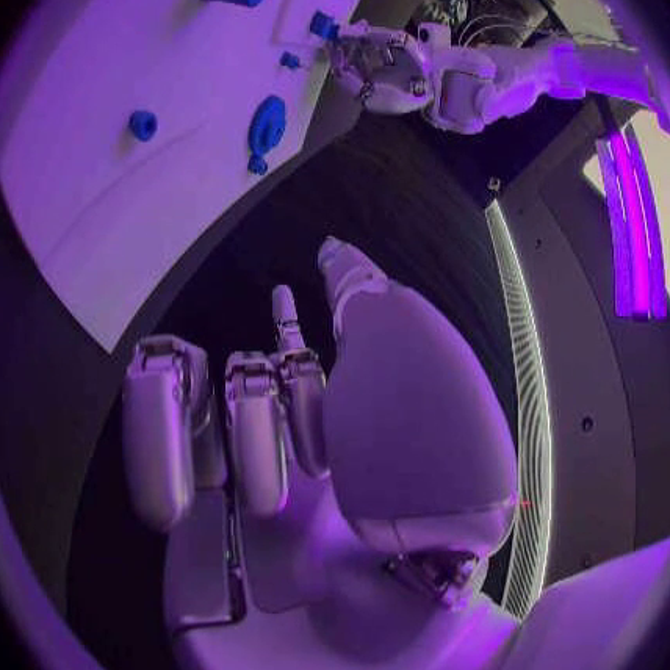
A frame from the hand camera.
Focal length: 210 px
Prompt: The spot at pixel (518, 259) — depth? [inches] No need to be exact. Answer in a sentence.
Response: The spot at pixel (518, 259) is at a depth of 56 in.

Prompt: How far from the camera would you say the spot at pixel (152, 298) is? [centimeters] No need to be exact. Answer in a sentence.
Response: Relative to the camera, the spot at pixel (152, 298) sits at a depth of 19 cm.

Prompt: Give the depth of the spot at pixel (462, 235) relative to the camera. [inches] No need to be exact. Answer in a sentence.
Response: In camera coordinates, the spot at pixel (462, 235) has a depth of 58 in.

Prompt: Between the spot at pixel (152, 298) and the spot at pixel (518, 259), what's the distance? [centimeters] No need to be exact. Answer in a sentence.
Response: The distance from the spot at pixel (152, 298) to the spot at pixel (518, 259) is 228 cm.

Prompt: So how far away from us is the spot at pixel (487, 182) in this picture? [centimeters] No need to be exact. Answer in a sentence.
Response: The range from the camera to the spot at pixel (487, 182) is 189 cm.

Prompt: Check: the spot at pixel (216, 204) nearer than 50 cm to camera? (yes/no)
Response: Yes

